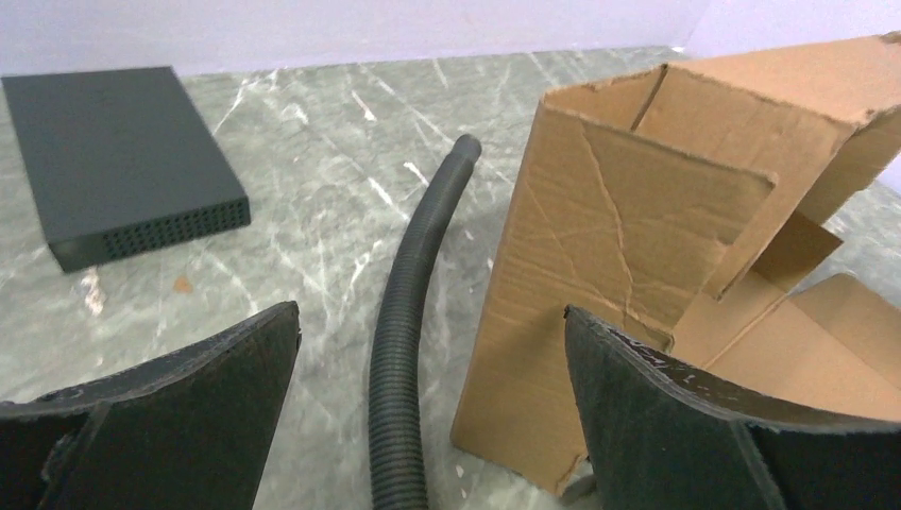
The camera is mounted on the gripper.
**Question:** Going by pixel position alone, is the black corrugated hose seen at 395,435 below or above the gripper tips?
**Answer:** below

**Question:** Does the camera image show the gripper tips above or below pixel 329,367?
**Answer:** above

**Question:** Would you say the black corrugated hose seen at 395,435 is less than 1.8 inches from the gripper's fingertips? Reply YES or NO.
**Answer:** NO

